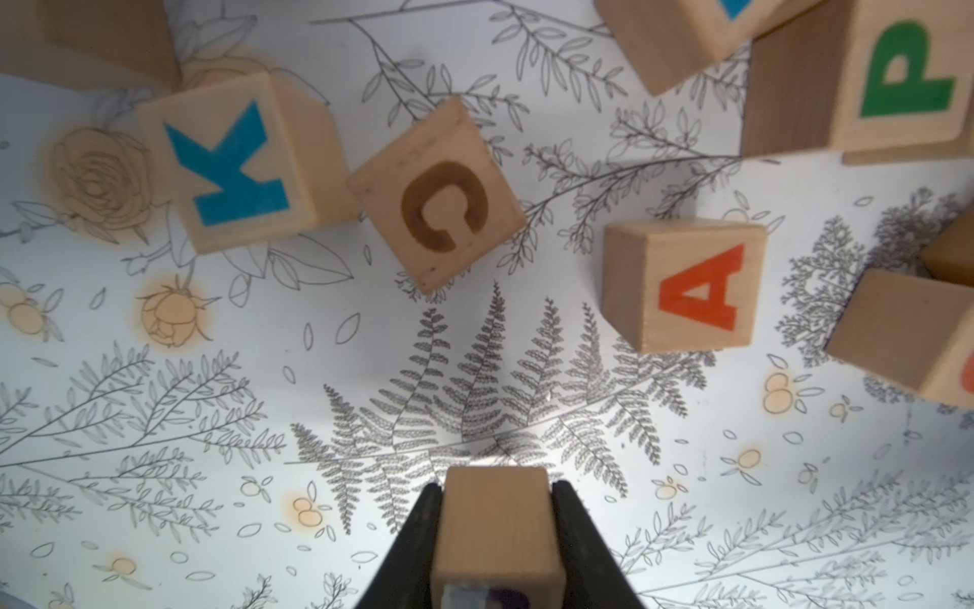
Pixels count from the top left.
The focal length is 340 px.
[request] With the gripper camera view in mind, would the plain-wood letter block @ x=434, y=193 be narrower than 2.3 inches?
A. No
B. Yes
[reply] B
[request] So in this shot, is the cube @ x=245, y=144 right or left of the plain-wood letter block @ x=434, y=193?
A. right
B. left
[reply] B
